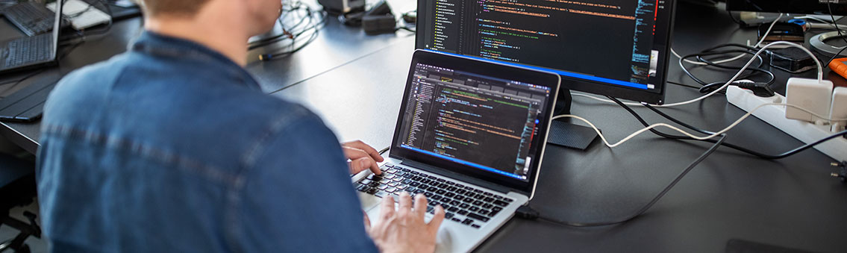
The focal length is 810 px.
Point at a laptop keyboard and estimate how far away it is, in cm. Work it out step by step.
Position in the image: (438, 195)
Edge pixels: (362, 179), (501, 210)
Span in the image = sqrt((501 - 362)**2 + (210 - 179)**2) = 142 px
Physical span ~ 26.5 cm
Depth = focal length * physical span / span in the image = 810 * 26.5 / 142 = 151.2 cm
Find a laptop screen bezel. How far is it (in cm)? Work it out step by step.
Position in the image: (491, 73)
Edge pixels: (401, 103), (549, 124)
Span in the image = sqrt((549 - 401)**2 + (124 - 103)**2) = 149 px
Physical span ~ 28.5 cm
Depth = focal length * physical span / span in the image = 810 * 28.5 / 149 = 154.9 cm
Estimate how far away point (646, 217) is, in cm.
144.7
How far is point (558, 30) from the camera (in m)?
1.657
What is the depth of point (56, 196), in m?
1.122
